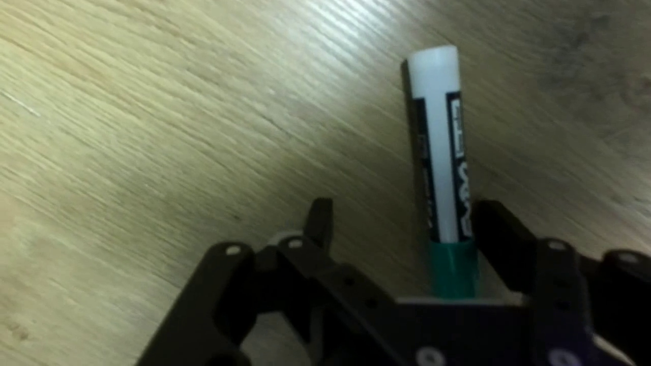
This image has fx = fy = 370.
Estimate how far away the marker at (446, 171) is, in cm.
14.3
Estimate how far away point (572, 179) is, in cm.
17.0
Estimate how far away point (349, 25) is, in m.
0.16
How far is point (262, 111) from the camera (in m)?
0.16
